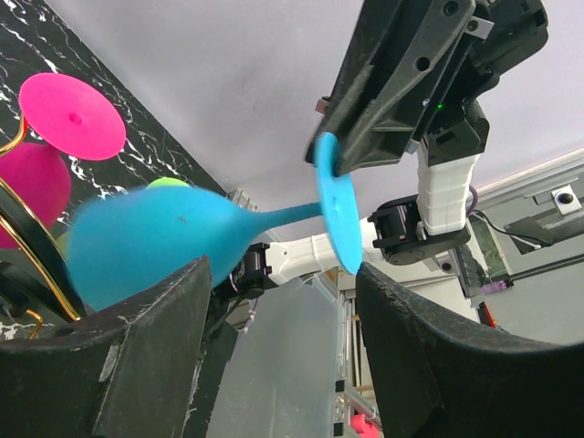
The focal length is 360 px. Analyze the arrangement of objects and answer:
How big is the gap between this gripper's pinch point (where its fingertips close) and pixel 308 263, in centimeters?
44.9

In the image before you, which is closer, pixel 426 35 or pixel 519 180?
pixel 426 35

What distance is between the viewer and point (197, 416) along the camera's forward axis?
56.7 centimetres

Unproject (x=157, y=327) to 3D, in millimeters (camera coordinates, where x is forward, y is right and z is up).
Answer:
(87, -31, -26)

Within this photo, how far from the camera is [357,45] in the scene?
21.1 cm

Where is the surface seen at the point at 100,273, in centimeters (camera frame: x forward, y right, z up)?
(19.9, -10.3, -2.9)

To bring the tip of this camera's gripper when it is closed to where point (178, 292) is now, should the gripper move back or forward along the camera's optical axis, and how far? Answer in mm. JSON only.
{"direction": "back", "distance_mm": 45}

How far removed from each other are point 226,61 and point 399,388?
28.35 inches

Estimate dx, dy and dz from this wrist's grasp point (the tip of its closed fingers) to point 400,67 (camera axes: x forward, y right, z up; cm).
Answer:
(5.1, 6.6, 10.6)

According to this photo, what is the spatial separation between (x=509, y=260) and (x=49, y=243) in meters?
3.261

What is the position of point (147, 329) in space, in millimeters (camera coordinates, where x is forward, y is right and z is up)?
(81, -32, -25)

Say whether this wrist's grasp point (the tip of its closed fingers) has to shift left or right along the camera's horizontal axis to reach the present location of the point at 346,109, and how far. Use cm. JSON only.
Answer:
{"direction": "right", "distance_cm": 3.6}

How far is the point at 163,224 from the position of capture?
0.191 metres

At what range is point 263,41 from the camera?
0.665 meters

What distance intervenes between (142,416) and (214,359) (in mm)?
603

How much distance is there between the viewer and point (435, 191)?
440 mm

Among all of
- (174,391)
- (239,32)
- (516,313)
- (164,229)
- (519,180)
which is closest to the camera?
(174,391)

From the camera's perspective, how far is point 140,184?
65.3cm

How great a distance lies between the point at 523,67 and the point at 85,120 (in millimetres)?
710

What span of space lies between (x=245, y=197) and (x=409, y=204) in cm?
46.6

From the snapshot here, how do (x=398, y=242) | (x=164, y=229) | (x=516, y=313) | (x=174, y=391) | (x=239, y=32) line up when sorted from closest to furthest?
(x=174, y=391)
(x=164, y=229)
(x=398, y=242)
(x=239, y=32)
(x=516, y=313)

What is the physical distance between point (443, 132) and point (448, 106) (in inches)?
0.93

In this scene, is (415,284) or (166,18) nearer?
(166,18)

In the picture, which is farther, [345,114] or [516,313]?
[516,313]

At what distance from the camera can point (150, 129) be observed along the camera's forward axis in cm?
73.1

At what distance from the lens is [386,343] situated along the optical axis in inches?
3.92

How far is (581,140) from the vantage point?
2.325 ft
